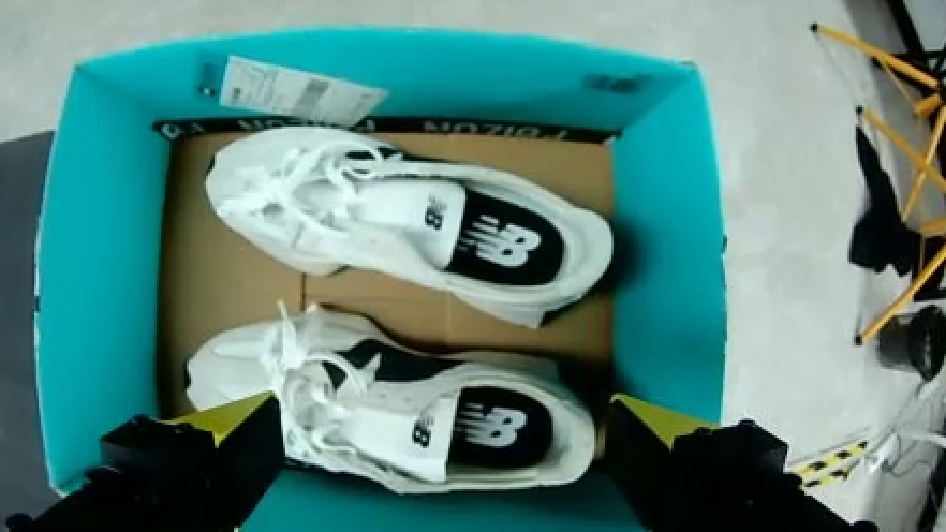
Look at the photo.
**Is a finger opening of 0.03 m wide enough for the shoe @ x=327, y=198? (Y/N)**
N

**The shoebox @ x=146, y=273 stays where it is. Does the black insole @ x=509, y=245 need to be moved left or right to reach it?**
left

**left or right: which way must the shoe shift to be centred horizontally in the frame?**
right

